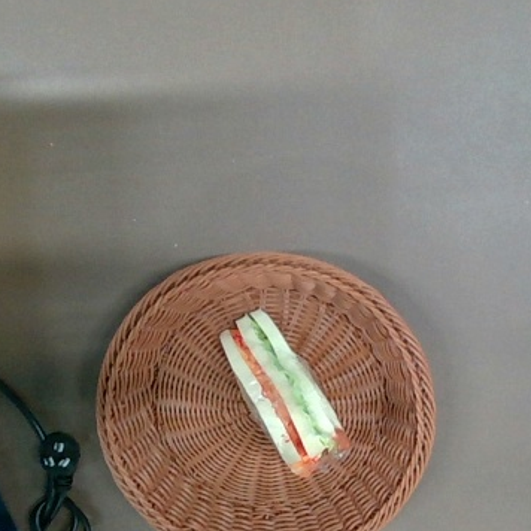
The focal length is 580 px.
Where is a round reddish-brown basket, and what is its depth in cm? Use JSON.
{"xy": [185, 454], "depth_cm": 55.1}
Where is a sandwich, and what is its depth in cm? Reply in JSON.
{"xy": [281, 393], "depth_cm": 44.9}
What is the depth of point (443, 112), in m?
0.491
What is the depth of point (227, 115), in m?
0.493
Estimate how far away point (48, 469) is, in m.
0.539
